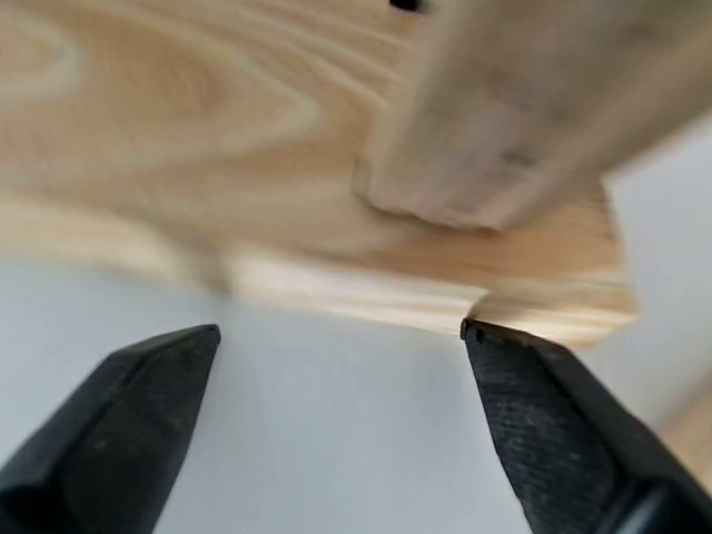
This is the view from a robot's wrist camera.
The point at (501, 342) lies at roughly 0.079 metres from the camera.
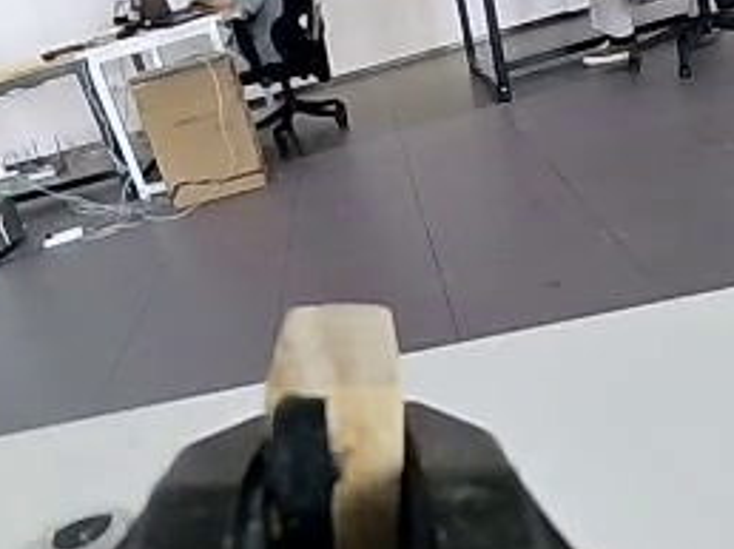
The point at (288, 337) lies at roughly 0.098 metres from the camera.
